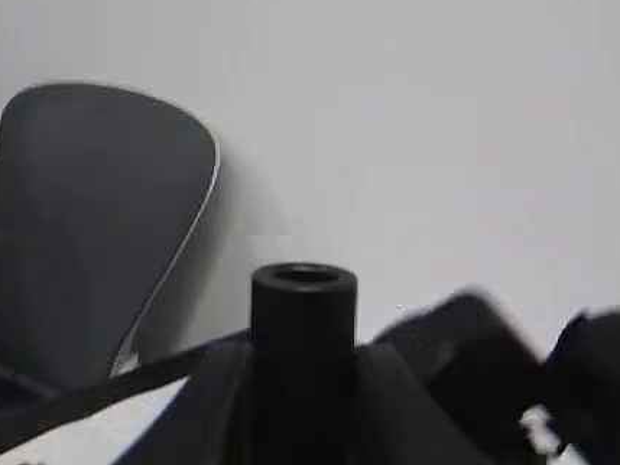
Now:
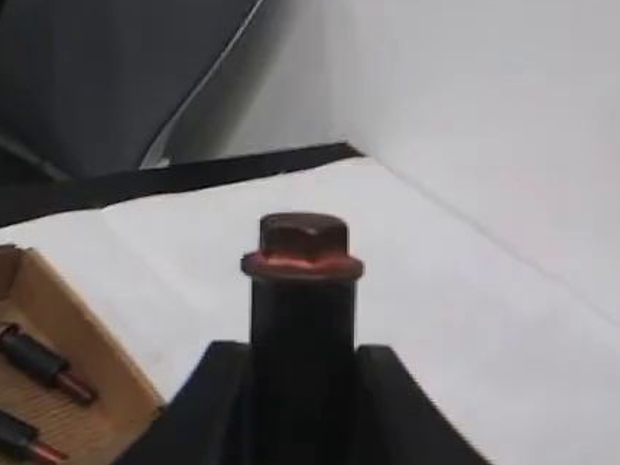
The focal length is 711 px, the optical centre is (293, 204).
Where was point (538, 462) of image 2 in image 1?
out of view
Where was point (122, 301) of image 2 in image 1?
out of view
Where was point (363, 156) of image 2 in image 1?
hidden
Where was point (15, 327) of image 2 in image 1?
out of view
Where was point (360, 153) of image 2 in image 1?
hidden
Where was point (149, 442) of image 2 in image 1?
on the gripper
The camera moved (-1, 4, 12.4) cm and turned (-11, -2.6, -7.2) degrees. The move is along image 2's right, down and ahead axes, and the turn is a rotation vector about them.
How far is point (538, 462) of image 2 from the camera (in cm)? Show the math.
In image 1: out of view, so can't triangulate
Estimated depth ≈ 52.7 cm
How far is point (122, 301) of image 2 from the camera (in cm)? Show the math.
In image 1: out of view, so can't triangulate
Estimated depth ≈ 55.6 cm
